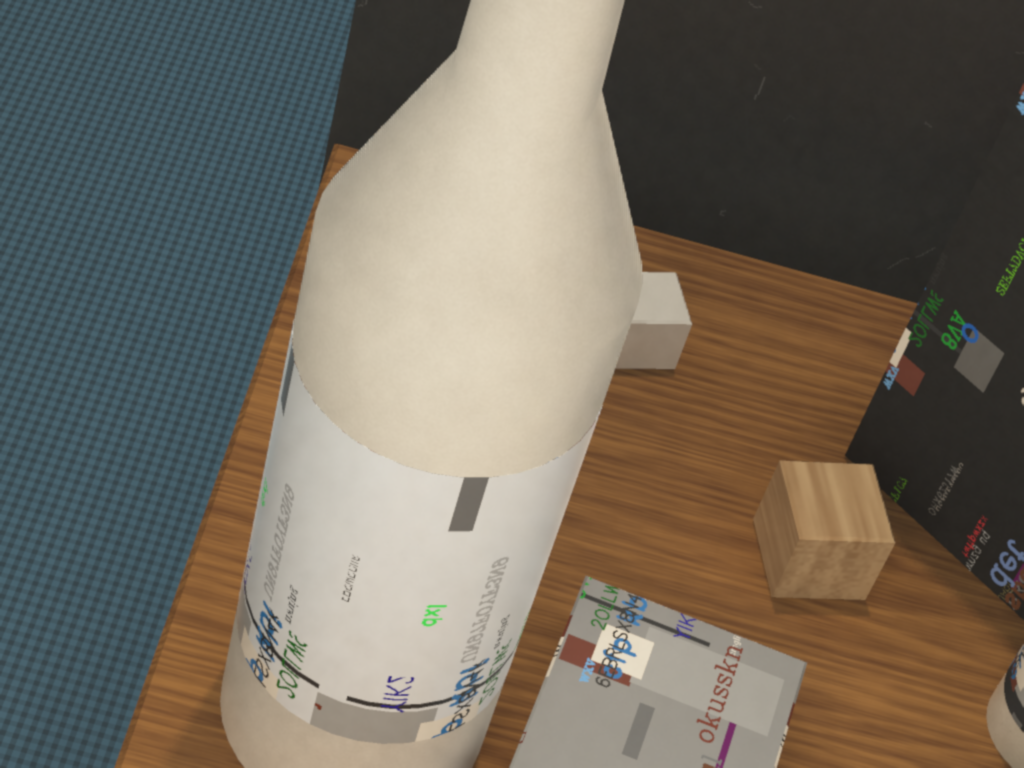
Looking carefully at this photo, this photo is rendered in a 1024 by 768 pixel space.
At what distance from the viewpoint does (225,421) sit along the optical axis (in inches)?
64.77

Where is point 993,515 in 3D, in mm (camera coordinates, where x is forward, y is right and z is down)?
(721, 151, 41)

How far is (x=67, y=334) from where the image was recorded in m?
1.670

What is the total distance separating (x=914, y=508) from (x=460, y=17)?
26.1 centimetres

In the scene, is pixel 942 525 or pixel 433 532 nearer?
pixel 433 532

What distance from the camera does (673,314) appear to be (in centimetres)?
75.7

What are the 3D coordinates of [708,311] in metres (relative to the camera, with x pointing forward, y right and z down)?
(0.796, 0.068, -0.025)

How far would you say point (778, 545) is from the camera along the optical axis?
0.710 m

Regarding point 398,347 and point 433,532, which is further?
point 433,532

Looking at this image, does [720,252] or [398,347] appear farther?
[720,252]

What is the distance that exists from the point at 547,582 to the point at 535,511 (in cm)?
15.8

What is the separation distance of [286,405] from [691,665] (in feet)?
0.571

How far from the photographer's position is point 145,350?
65.94 inches

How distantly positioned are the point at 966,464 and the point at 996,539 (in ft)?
0.085

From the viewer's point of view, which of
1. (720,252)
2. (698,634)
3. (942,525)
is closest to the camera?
(698,634)

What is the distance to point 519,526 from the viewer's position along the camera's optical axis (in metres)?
0.545

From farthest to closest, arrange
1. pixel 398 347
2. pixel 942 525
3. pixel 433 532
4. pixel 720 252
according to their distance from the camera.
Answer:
pixel 720 252 → pixel 942 525 → pixel 433 532 → pixel 398 347

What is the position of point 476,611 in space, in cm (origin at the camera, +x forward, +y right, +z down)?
(56.6, -0.9, 5.6)

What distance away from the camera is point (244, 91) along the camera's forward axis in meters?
1.887

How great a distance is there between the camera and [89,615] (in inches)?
59.43

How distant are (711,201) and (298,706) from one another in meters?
0.370

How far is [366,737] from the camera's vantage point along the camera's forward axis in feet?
1.967

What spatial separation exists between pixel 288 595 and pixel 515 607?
5.7 cm
